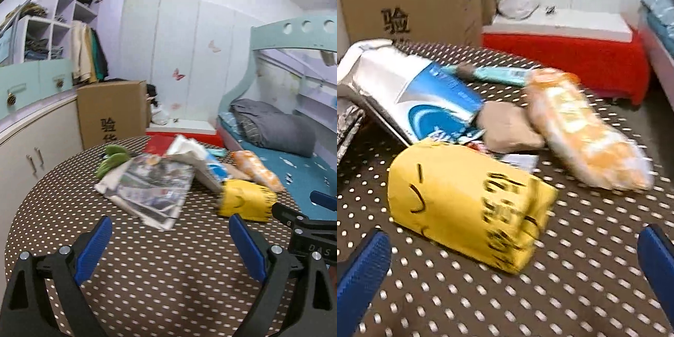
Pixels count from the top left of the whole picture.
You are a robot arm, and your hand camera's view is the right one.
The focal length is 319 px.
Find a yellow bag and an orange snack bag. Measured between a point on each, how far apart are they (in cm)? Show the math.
Yellow bag: at (469, 209), depth ≈ 16.3 cm
Orange snack bag: at (587, 137), depth ≈ 22.0 cm
Gap in the image plane ≈ 8.4 cm
Depth gap = 22.0 - 16.3 = 5.7 cm
Distance = √(gap in the image plane² + depth gap²) = √(8.4² + 5.7²) = 10.2 cm
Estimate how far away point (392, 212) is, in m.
0.191
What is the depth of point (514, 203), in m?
0.160
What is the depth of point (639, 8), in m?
1.494
